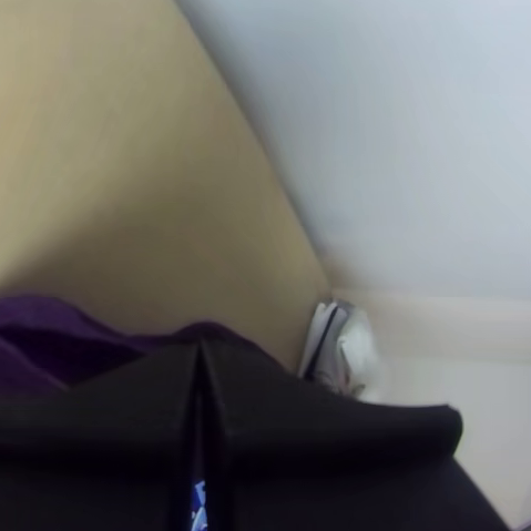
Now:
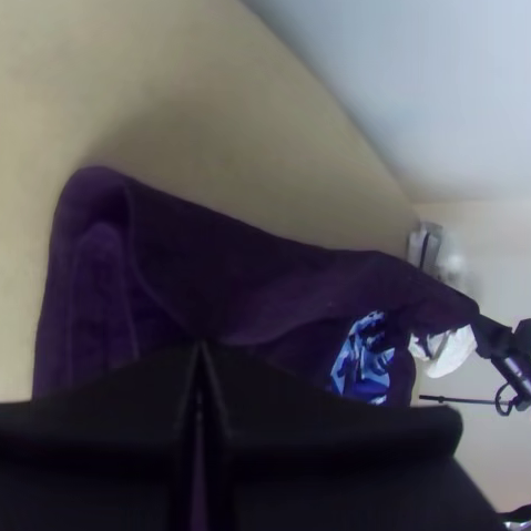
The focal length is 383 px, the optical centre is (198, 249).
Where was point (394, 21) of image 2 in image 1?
[343, 95]
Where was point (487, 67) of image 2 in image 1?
[427, 156]
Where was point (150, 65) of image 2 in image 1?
[87, 47]
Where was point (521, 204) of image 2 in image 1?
[444, 306]
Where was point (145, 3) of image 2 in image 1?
[104, 0]
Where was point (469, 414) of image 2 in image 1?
hidden
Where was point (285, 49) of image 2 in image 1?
[223, 85]
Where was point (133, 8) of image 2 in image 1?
[92, 0]
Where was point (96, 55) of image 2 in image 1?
[46, 23]
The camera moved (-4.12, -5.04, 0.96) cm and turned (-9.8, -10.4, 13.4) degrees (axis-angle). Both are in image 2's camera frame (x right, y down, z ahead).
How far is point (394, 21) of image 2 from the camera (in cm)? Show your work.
Match in image 1: (343, 95)
Lens distortion: too large to triangulate
Depth ≈ 43.3 cm
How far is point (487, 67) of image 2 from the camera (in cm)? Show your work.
Match in image 1: (427, 156)
Lens distortion: too large to triangulate
Depth ≈ 45.1 cm
